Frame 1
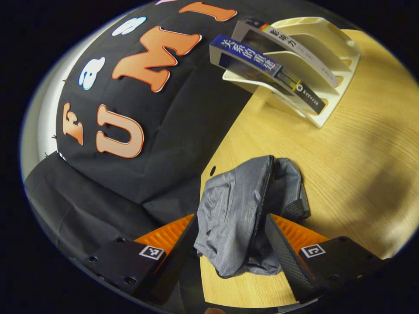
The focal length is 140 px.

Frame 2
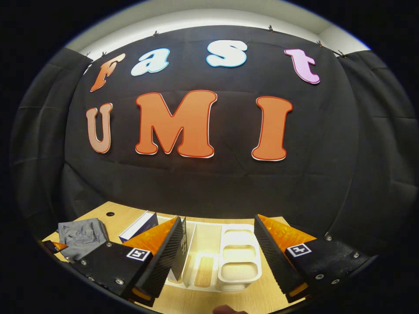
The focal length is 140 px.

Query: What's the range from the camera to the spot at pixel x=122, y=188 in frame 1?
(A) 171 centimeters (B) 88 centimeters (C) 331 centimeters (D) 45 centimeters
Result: B
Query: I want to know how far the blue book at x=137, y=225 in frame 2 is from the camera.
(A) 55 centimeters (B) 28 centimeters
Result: B
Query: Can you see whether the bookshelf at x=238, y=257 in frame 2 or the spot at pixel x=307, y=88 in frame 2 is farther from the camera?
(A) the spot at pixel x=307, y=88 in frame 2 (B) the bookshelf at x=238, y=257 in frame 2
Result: A
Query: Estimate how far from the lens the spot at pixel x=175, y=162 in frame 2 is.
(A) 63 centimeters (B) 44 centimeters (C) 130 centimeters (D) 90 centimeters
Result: A
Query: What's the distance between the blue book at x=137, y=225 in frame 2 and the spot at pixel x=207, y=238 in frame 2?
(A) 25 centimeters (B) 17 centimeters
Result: A
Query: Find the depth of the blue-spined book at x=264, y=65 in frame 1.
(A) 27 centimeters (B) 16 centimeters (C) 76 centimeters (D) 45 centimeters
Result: B
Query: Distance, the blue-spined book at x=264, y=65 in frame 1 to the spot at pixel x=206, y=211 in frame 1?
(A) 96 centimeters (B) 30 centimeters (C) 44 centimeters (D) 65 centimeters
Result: C
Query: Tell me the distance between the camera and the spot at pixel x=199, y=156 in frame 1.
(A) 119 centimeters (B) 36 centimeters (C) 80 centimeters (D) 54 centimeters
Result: C
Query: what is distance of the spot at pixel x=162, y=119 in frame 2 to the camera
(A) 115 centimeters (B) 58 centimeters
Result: B
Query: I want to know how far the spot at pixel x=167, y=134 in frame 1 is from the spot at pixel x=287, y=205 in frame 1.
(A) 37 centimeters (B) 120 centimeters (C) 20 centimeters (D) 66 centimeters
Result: D
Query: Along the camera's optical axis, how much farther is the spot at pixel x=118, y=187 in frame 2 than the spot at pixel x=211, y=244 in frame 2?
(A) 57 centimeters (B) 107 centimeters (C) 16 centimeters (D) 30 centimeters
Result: D
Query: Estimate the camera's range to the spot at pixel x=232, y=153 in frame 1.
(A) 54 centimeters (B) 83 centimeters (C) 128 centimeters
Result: A
